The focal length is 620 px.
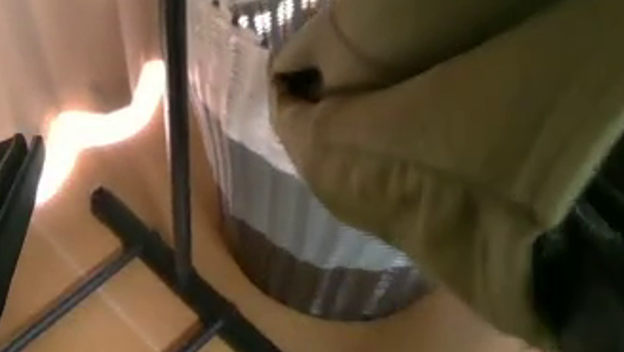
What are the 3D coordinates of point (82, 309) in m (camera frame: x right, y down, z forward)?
(-0.304, 0.177, 0.790)

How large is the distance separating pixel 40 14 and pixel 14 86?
10.0 cm

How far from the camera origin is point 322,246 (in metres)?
0.670

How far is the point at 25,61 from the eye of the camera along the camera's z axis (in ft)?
2.413

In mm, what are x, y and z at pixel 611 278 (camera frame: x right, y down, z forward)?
(57, 20, 129)

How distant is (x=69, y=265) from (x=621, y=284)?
0.800 m

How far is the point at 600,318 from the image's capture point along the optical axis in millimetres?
131

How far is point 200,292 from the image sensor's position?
0.792 meters

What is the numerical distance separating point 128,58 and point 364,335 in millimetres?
507

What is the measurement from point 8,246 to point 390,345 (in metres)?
0.770

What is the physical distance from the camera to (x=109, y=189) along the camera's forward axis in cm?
89.0

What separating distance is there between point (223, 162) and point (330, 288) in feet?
0.729

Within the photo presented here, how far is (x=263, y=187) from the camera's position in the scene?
621 mm

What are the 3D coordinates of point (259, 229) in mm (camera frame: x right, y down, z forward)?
(-60, 59, 693)

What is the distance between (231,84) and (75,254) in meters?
0.430

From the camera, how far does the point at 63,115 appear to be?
84.9 centimetres

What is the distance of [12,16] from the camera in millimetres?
680

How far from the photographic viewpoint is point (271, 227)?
0.676m
